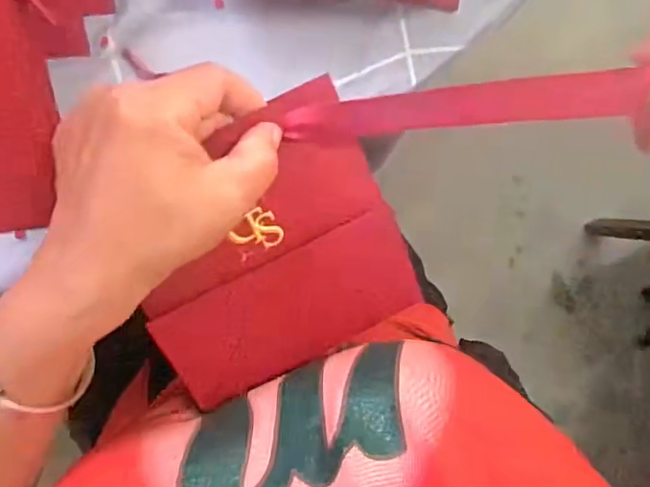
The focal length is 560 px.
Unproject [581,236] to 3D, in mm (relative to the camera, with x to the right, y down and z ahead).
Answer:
(577, -16, 1261)

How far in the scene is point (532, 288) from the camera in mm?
1293

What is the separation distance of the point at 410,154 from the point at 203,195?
1062mm

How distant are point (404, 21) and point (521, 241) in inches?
39.91

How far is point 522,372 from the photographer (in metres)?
1.316

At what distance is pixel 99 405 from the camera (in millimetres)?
331

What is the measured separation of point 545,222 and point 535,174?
0.360 ft

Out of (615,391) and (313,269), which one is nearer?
(313,269)

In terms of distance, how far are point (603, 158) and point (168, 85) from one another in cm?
115.1

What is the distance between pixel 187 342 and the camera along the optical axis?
0.292 meters

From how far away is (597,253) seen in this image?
1.260m

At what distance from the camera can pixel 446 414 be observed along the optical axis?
25.7 centimetres

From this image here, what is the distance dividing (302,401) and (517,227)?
1063 mm

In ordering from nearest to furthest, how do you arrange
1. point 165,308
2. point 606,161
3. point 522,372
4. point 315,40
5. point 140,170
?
point 140,170, point 165,308, point 315,40, point 606,161, point 522,372

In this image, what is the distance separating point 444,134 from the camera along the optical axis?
122.6cm

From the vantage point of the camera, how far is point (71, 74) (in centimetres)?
29.4

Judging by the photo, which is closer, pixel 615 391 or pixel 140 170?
pixel 140 170

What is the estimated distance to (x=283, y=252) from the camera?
0.962 ft

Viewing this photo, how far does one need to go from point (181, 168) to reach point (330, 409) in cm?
13.1

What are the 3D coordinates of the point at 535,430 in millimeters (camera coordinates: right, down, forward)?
(107, 95, 285)

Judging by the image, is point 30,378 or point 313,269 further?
point 313,269

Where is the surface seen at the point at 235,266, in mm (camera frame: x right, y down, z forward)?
(-46, 12, 289)

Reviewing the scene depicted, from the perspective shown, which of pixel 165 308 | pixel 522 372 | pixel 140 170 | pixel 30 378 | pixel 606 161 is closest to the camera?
pixel 140 170
